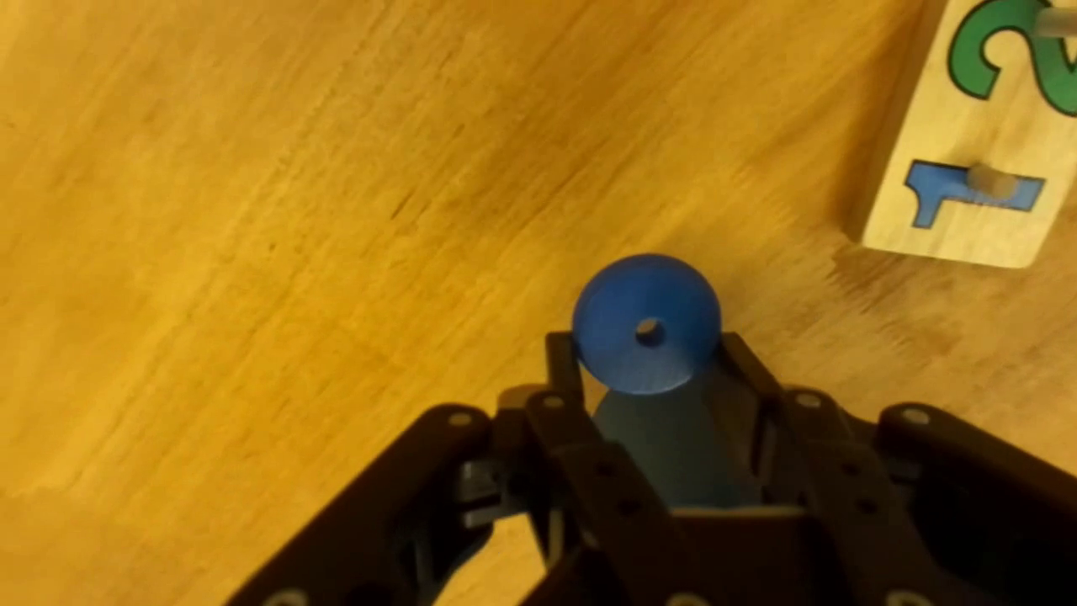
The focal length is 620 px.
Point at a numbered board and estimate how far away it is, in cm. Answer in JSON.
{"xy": [985, 93], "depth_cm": 17.1}
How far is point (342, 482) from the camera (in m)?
0.252
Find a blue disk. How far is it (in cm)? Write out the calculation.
Position in the image: (649, 314)
Endpoints: (572, 324), (719, 324)
Size in the image = 719 - 572 = 147 px
Actual size ≈ 3.9 cm
Depth = focal length * actual size / size in the image = 620 * 3.9 / 147 = 16.4 cm
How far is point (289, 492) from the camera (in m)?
0.255
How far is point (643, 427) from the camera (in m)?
0.223
